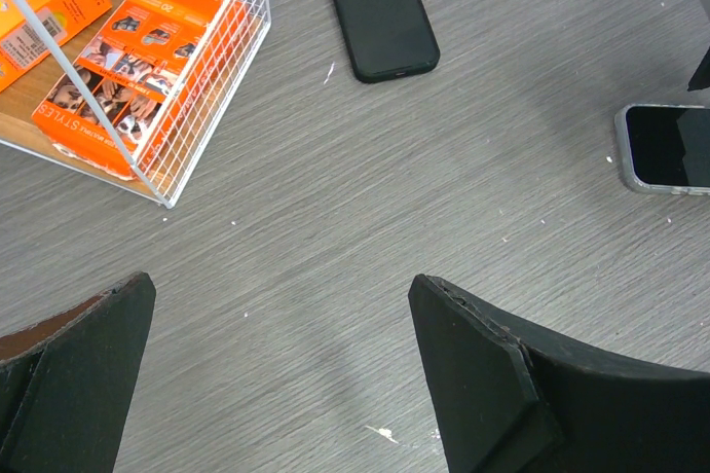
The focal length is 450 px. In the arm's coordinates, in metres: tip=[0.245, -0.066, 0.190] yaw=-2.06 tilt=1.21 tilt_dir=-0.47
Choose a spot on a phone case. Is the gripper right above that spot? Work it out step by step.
Phone case: pixel (637, 185)
Going straight down, the gripper lands at: (304, 335)
Offset right in the image ≈ 0.260 m
Offset up in the image ≈ 0.111 m
Image right, in the arm's axes = (cos(yaw), sin(yaw)) = (cos(-2.06), sin(-2.06)) = (-0.470, -0.883)
Image up, in the arm's axes = (-sin(yaw), cos(yaw)) = (0.883, -0.470)
Move = offset right · image right + offset up · image up = 0.260 · (-0.470, -0.883) + 0.111 · (0.883, -0.470) = (-0.024, -0.282) m
New position = tip + move = (0.245, -0.066) + (-0.024, -0.282) = (0.221, -0.348) m
Length of the move = √((-0.024)² + (-0.282)²) = 0.283 m
Lined up (within 0.02 m)? 0.283 ≥ 0.02, so no
